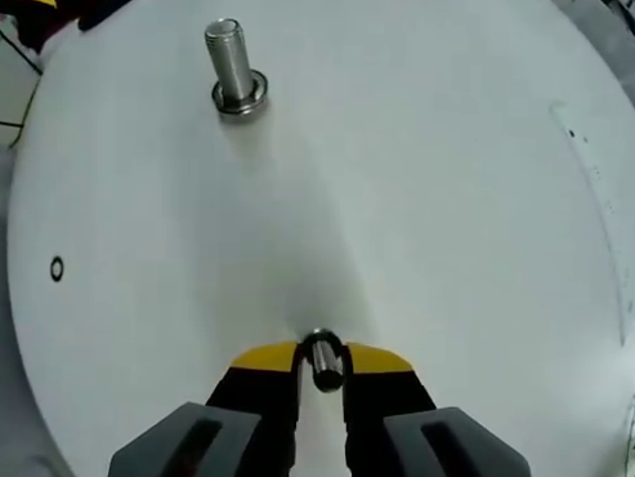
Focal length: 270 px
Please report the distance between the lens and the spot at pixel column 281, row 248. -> Approximately 145 millimetres.
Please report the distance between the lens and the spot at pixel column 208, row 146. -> Approximately 156 millimetres.
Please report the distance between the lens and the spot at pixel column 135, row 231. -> Approximately 142 millimetres.
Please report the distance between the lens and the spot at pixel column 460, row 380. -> Approximately 134 millimetres.
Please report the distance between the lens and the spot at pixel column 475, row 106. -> Approximately 176 millimetres.
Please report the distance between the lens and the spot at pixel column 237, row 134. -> Approximately 158 millimetres.
